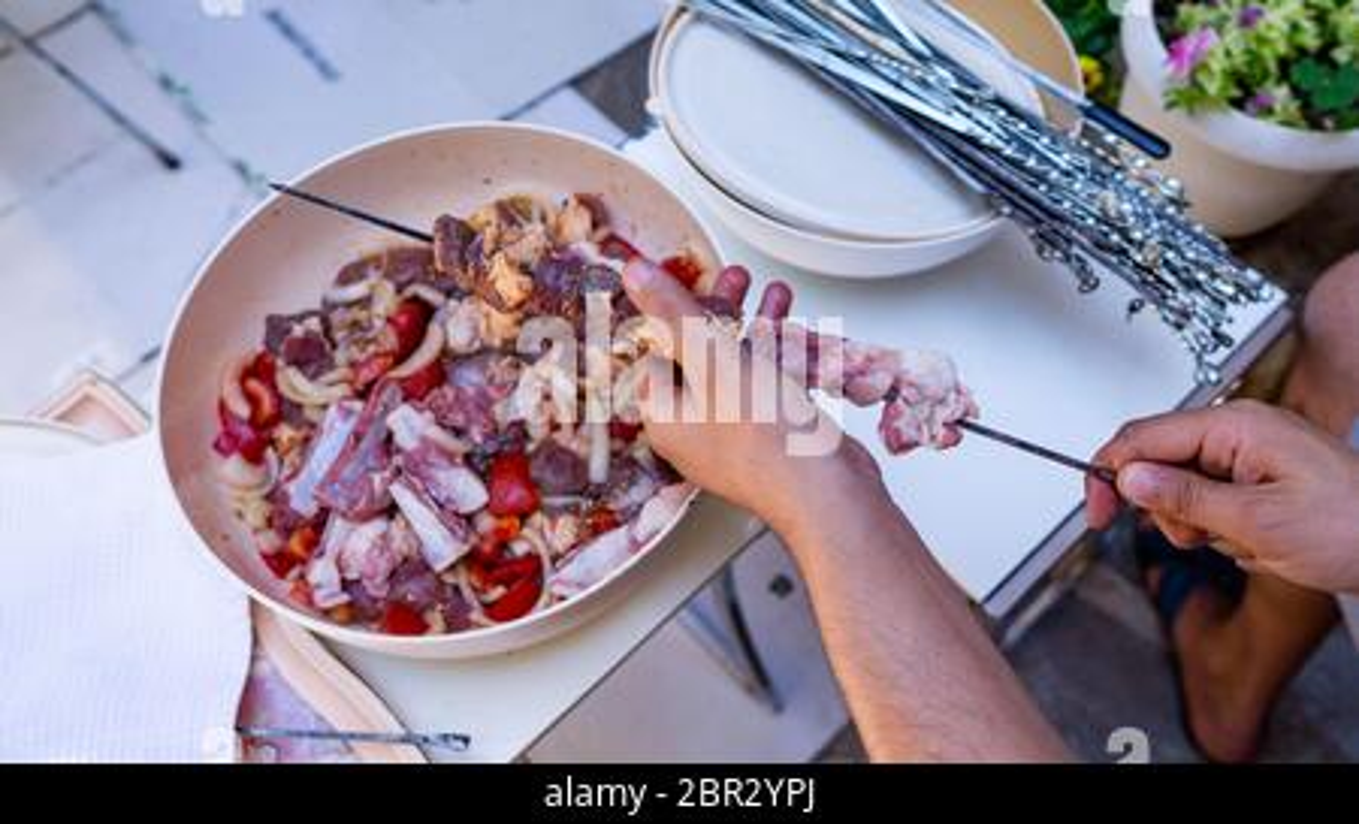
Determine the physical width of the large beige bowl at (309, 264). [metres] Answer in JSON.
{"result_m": 0.324}
